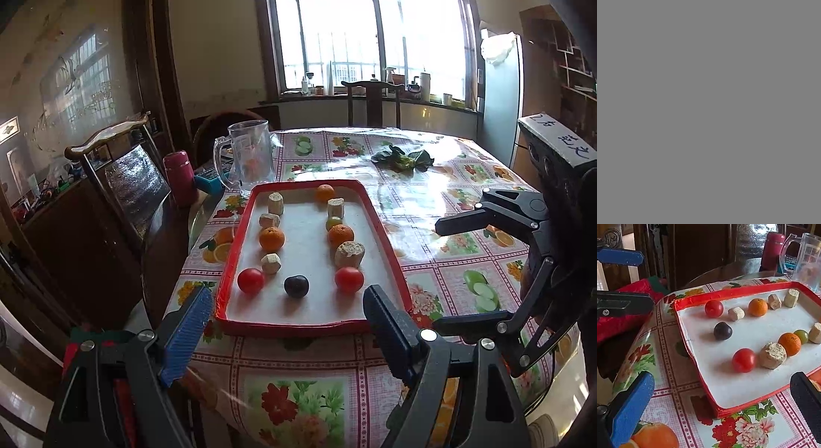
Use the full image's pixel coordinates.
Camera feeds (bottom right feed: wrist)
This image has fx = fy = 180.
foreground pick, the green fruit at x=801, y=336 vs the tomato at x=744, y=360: the tomato
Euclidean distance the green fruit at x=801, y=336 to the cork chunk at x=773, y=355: 3 in
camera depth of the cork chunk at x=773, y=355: 9 in
